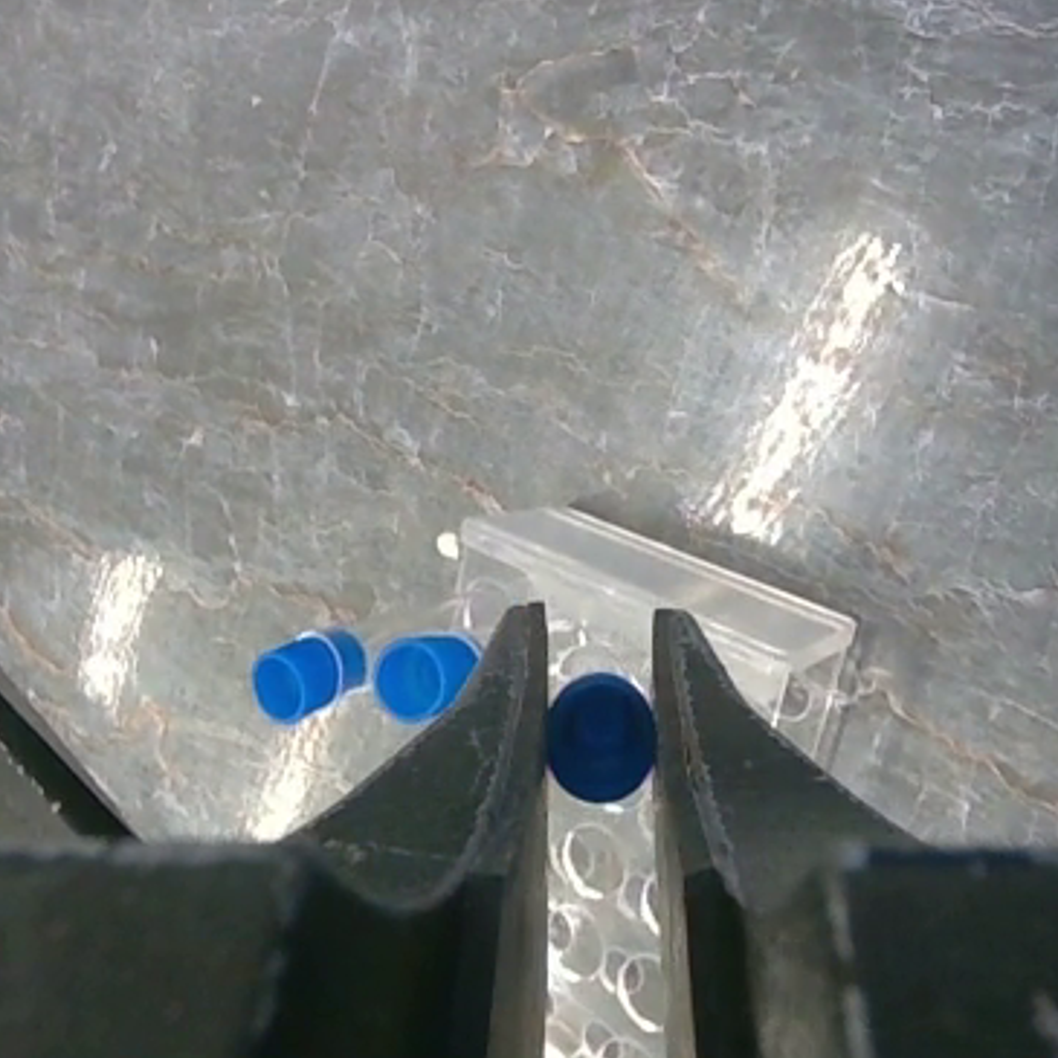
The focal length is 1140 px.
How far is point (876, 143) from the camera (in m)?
0.219
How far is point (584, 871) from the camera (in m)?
0.258
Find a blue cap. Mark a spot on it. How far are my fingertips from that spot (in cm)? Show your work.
Where the fingertips would meet: at (609, 636), depth ~ 14.9 cm
Blue cap: at (601, 729), depth ~ 12.1 cm
Forward = object depth - fingertip depth = 12.1 - 14.9 = -2.8 cm
Right of the fingertips ~ 0.0 cm
Down from the fingertips ~ 0.6 cm
Distance = sqrt(forward**2 + right**2 + down**2) = sqrt((-2.8)**2 + 0.0**2 + 0.6**2) = 2.9 cm
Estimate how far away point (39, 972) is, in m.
0.032
